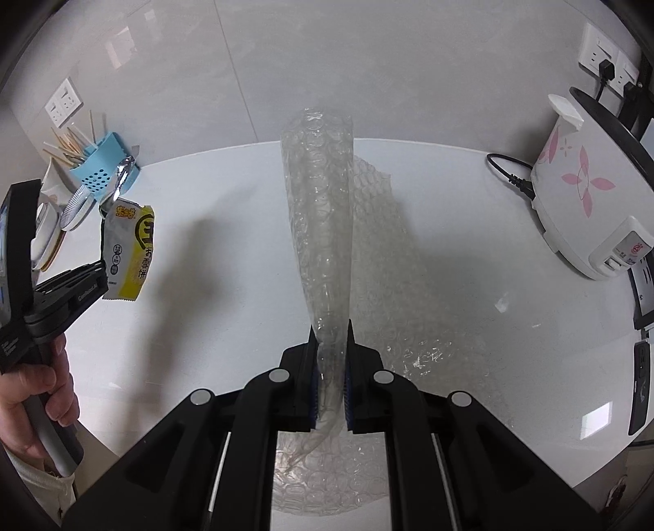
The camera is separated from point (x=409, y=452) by 0.05 metres.
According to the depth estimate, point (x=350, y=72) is 0.27 metres from the camera.
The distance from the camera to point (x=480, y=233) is 0.28 metres.
